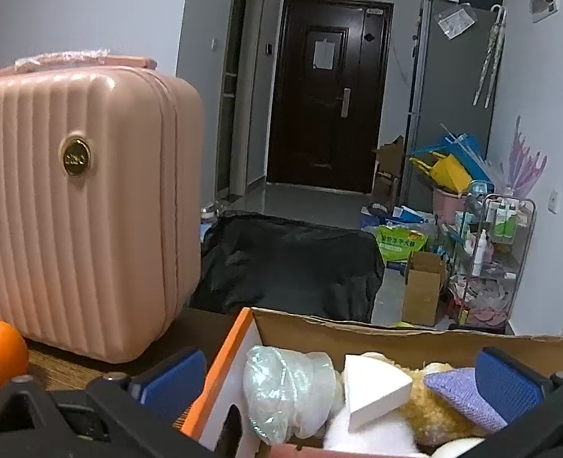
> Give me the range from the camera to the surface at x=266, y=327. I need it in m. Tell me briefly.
Looking through the camera, the surface at x=266, y=327 is about 0.309 m away.
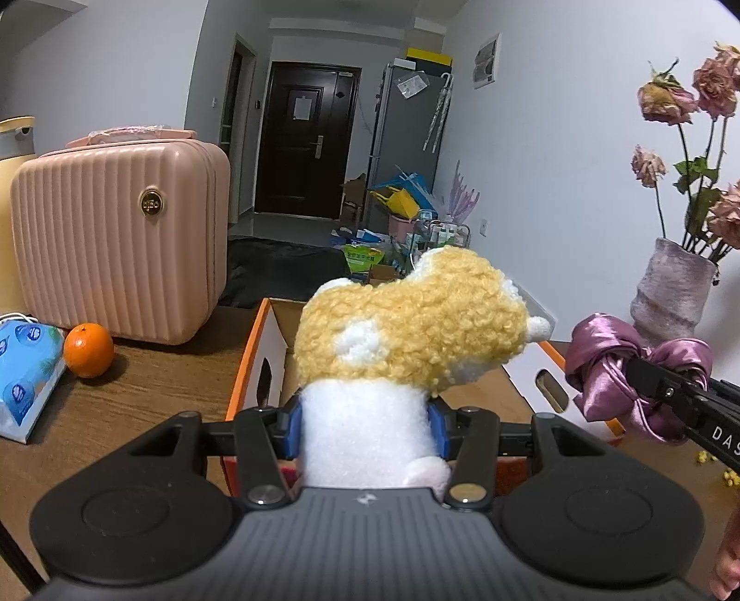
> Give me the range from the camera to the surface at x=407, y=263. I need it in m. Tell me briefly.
Looking through the camera, the surface at x=407, y=263 is about 2.267 m away.
